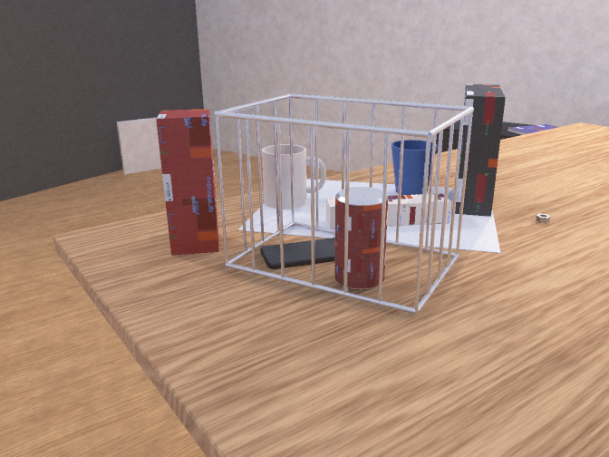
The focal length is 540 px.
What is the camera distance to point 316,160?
2.786 ft

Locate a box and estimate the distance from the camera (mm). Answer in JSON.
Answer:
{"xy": [188, 180], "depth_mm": 776}

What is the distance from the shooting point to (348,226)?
2.126 feet

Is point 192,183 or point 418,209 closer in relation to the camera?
point 192,183

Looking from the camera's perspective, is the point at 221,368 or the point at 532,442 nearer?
the point at 532,442

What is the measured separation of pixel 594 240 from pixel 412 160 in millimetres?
341

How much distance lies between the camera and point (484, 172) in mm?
922

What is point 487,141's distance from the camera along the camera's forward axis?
0.903 m

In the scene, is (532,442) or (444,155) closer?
(532,442)

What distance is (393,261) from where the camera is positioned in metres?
0.783

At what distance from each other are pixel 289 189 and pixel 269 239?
160 mm

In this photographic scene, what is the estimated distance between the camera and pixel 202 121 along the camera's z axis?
749mm

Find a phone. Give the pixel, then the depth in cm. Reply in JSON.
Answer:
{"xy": [299, 253], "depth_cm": 79.1}

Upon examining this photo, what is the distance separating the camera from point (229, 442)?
17.99 inches

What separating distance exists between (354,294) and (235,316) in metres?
0.149

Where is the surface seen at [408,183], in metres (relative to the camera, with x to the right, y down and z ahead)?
(0.200, -0.087, 1.046)

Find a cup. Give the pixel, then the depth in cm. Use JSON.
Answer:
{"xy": [410, 165], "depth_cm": 102.7}

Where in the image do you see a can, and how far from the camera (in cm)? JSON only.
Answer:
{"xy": [360, 238], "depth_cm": 66.8}

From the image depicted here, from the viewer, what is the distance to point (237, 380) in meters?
0.534

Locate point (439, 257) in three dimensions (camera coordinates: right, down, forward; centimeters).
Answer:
(17.5, 3.8, 69.9)

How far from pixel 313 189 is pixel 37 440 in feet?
4.257
